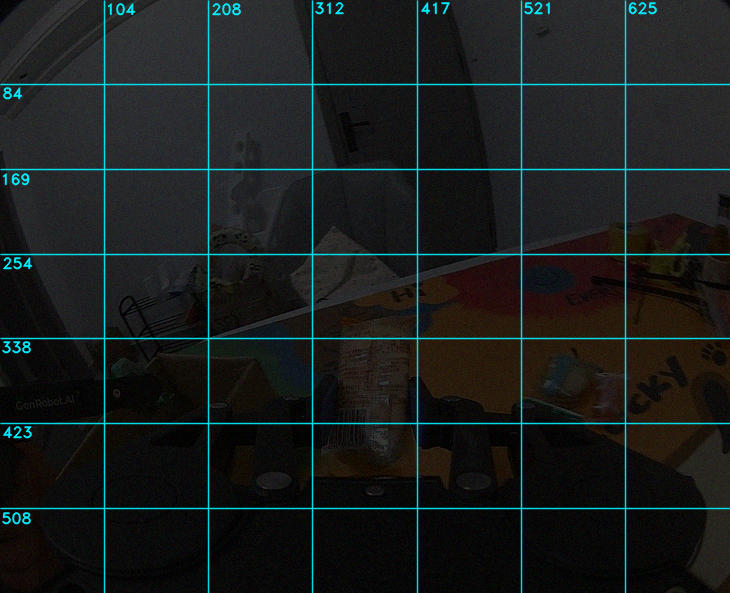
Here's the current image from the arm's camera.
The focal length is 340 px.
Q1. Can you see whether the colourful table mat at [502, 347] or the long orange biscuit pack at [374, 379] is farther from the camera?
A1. the colourful table mat

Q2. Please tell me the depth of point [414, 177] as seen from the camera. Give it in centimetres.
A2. 188 cm

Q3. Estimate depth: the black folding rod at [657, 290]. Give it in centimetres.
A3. 36 cm

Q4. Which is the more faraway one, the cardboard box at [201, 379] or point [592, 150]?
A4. point [592, 150]

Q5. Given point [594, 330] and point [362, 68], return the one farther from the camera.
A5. point [362, 68]

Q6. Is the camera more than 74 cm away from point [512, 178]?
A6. yes

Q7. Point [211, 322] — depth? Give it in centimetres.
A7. 193 cm

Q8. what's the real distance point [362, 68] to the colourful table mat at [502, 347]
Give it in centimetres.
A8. 180 cm

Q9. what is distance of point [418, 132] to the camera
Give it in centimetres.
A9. 177 cm

